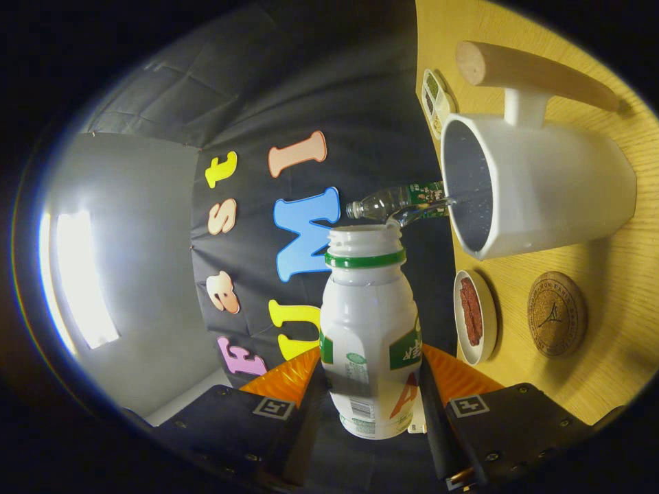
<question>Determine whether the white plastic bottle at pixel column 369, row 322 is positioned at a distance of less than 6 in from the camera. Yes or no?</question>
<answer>yes</answer>
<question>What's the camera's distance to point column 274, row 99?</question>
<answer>30.9 in</answer>
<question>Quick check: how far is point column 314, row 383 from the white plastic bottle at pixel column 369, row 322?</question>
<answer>2.0 in</answer>
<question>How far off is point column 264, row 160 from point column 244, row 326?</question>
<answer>32.5 in</answer>
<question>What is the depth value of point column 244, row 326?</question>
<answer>36.4 in</answer>
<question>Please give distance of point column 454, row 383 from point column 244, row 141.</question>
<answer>45.2 in</answer>
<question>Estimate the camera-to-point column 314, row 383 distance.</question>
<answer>3.7 in</answer>
